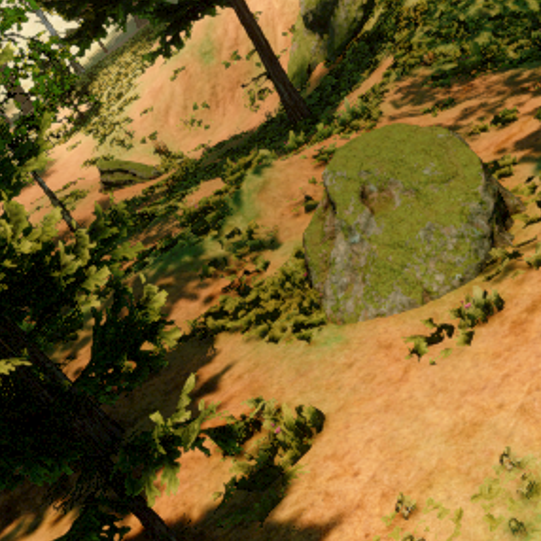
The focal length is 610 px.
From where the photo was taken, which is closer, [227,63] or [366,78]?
[366,78]

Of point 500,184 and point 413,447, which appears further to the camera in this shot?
point 500,184

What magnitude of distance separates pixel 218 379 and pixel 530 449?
13.5 ft

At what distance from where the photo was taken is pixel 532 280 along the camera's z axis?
5.62 metres

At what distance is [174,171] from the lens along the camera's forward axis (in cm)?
2095

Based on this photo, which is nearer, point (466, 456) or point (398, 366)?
point (466, 456)

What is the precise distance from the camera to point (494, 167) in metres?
8.37

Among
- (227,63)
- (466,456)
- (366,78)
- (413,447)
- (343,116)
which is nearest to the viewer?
(466,456)

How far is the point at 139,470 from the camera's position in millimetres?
6398

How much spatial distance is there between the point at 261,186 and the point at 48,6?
8587 mm

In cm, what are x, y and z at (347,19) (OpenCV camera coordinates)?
(254, -778, 1926)

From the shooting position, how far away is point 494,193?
22.2 ft

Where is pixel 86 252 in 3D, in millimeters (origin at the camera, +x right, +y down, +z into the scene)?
(-1102, -100, 4159)

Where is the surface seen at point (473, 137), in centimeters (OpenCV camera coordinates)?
(344, -225, 983)

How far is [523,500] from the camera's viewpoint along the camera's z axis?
11.6 feet

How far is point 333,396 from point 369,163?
3.33 metres

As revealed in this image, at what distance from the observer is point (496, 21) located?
13673 mm

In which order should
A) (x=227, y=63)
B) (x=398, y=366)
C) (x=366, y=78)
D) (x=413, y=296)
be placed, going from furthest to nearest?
(x=227, y=63) → (x=366, y=78) → (x=413, y=296) → (x=398, y=366)

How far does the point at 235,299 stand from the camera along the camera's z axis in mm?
8858

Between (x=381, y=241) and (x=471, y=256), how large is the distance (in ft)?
3.70

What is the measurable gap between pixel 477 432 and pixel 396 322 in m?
2.12

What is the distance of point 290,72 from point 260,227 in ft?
43.1

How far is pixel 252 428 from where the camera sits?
593cm
